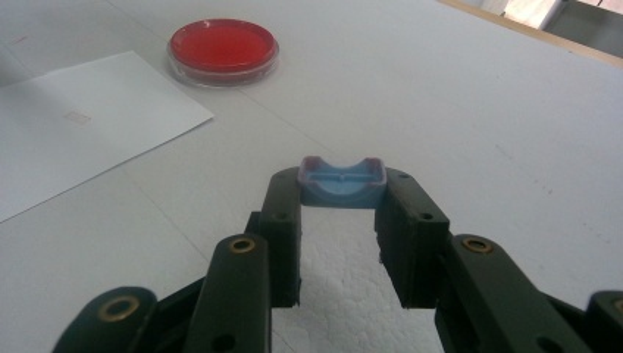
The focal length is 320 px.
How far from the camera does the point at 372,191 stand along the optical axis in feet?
0.269

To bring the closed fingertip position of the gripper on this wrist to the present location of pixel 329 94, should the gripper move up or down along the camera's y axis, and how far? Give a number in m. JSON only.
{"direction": "up", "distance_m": 0.067}

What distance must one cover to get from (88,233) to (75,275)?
20mm

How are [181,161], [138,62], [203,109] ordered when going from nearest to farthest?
[181,161], [203,109], [138,62]

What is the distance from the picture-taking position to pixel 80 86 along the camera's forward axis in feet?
0.671

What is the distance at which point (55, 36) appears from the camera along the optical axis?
24.3cm

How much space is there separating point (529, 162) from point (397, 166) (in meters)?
0.090

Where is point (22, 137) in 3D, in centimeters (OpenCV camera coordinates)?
(-15.5, -2.1, 17.0)

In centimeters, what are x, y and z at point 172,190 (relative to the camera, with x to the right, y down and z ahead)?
(-6.8, 0.7, 15.8)

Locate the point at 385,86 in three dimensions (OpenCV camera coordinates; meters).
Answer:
(0.058, -0.069, 0.243)

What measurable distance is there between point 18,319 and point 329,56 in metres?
0.244

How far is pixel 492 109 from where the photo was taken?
238 mm

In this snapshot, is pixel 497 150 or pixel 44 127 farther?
pixel 497 150

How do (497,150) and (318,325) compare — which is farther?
(497,150)

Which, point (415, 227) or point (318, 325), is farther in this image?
point (318, 325)

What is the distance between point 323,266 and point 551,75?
0.291 m

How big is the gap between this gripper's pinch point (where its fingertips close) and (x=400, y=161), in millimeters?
91

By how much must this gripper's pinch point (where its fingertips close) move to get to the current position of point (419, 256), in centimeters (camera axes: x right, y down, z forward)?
(1.4, 0.9, -4.4)

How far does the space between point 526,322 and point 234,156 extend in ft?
0.508

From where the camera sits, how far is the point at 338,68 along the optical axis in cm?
25.2

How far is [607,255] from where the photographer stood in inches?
6.21

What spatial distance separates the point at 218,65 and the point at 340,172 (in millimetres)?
163

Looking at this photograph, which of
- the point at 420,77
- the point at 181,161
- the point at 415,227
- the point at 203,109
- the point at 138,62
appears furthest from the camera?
the point at 420,77

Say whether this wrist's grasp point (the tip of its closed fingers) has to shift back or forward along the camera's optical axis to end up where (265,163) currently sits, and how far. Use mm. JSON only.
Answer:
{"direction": "forward", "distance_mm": 63}

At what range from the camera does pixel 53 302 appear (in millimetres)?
118

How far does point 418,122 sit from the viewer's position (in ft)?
0.710

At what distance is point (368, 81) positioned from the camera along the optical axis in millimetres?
245
